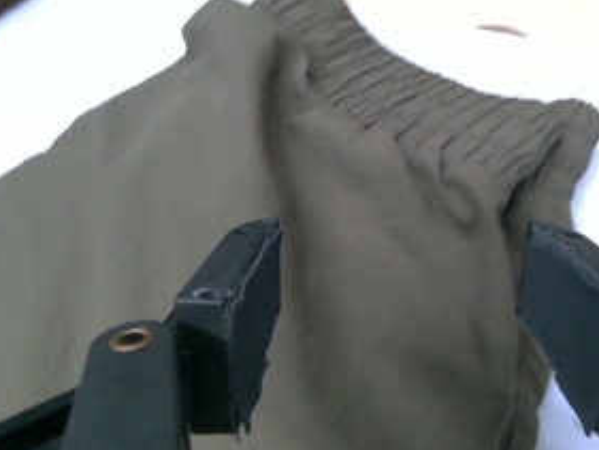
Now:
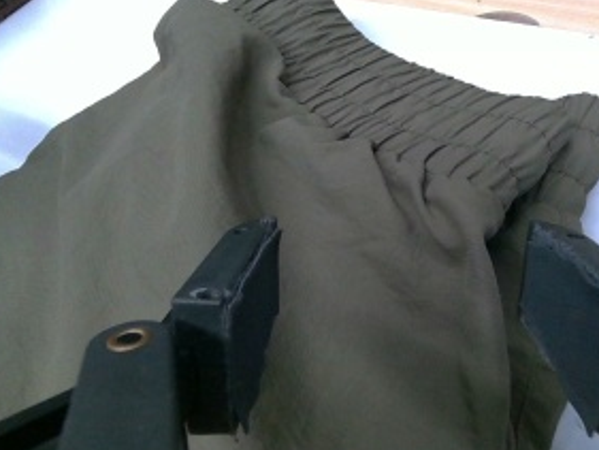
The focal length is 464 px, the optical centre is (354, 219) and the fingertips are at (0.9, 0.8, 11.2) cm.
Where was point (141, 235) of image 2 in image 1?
[183, 209]
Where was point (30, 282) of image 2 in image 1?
[69, 253]
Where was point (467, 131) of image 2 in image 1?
[475, 126]
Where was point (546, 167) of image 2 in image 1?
[543, 158]
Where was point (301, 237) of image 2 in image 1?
[329, 214]
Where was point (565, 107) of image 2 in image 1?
[558, 109]
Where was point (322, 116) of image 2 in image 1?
[345, 109]
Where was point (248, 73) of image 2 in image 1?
[278, 69]
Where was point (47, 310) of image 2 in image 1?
[88, 277]
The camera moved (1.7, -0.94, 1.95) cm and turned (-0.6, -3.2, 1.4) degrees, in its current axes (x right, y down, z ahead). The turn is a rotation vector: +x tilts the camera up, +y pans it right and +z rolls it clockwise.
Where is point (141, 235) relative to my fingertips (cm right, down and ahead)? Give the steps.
In image 1: (183, 209)
Lens distortion: small
With the camera's turn undone = (183, 209) rotated by (0.6, 3.2, -1.4) degrees = (212, 208)
Parallax in x = 212 − 141 = 71 px
Pixels from centre = 212 − 354 = -142 px
Depth = (focal length × move right − pixels from centre × move ahead) / parallax = (464 × 1.7 − (-142) × 1.95) / 71 = (788.8 − (-276.9)) / 71 = 1065.7 / 71 = 15.0 cm
Right of the camera = (x − centre x) × depth / focal length = (141 − 354) × 15.0 / 464 = -6.9 cm
Down from the camera = (y − centre y) × depth / focal length = (235 − 219) × 15.0 / 464 = 0.5 cm
From the fingertips = (right, down, depth) − fingertips = (-6.9, 0.5, 15.0) − (0.9, 0.8, 11.2) = (-7.8, -0.3, 3.8) cm
Is that point where the fingertips would close? no
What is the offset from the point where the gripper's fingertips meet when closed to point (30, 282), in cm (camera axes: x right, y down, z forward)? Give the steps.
In image 1: (69, 253)
Lens distortion: small
With the camera's turn undone = (69, 253) rotated by (0.6, 3.2, -1.4) degrees = (105, 254)
Parallax in x = 105 − 30 = 75 px
Pixels from centre = 105 − 354 = -249 px
Depth = (focal length × move right − pixels from centre × move ahead) / parallax = (464 × 1.7 − (-249) × 1.95) / 75 = (788.8 − (-485.55)) / 75 = 1274.35 / 75 = 17.0 cm
Right of the camera = (x − centre x) × depth / focal length = (30 − 354) × 17.0 / 464 = -11.9 cm
Down from the camera = (y − centre y) × depth / focal length = (282 − 219) × 17.0 / 464 = 2.3 cm
From the fingertips = (right, down, depth) − fingertips = (-11.9, 2.3, 17.0) − (0.9, 0.8, 11.2) = (-12.8, 1.5, 5.8) cm
Is that point where the fingertips would close? no
